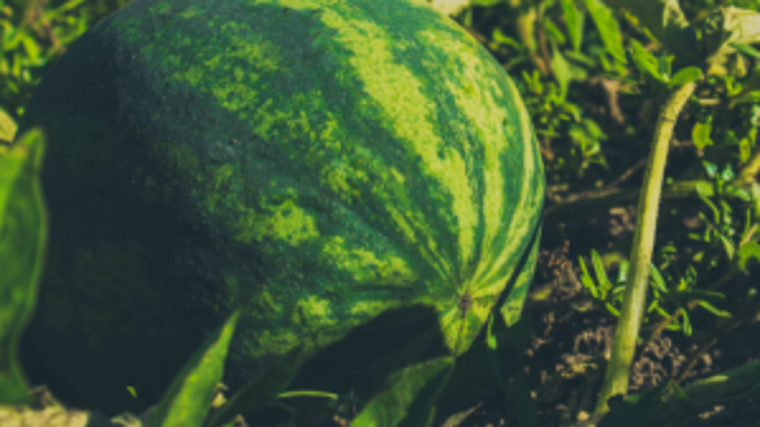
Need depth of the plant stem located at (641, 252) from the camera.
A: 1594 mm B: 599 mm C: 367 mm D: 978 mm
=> B
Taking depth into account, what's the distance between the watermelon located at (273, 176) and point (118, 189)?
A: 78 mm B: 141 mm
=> A
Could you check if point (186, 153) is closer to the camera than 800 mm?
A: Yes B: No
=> A
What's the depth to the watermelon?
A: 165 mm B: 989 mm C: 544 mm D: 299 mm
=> C
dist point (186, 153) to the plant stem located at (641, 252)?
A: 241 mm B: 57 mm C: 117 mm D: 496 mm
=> A
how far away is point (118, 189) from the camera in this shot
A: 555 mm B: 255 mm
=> A
